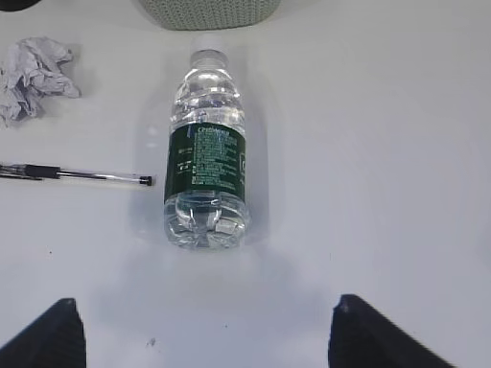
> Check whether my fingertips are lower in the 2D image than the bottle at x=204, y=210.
Yes.
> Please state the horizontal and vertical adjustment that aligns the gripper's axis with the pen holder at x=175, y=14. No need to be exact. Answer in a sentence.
Slide 0.02 meters to the left and 0.06 meters up.
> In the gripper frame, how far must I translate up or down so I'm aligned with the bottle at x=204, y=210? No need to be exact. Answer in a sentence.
In the gripper frame, the vertical correction needed to align with the bottle at x=204, y=210 is 0.06 meters down.
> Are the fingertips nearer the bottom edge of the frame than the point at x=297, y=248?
Yes.
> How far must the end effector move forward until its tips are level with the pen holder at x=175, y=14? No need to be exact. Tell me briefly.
About 0.36 meters, forward only.
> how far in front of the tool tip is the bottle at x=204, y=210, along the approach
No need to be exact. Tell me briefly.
Roughly 0.20 meters.
